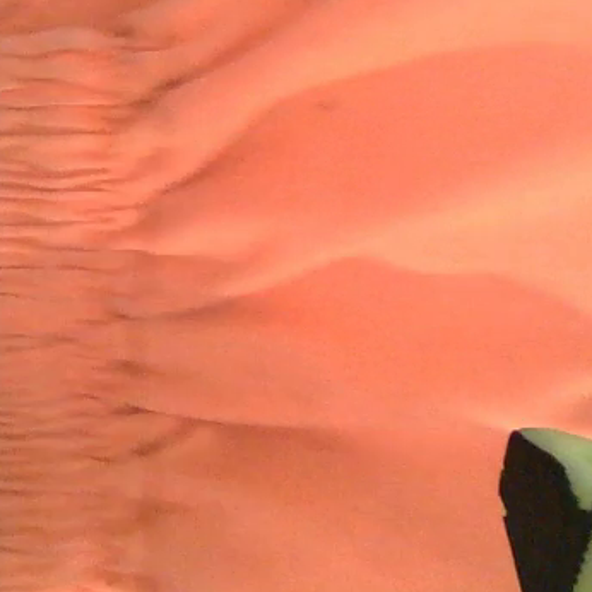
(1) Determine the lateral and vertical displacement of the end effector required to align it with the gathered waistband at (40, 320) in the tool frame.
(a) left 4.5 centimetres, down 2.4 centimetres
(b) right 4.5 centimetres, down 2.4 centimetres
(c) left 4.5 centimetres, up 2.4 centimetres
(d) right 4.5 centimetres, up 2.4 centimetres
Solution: a
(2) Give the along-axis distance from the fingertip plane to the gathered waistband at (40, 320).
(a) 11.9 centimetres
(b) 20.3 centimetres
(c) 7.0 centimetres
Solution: c
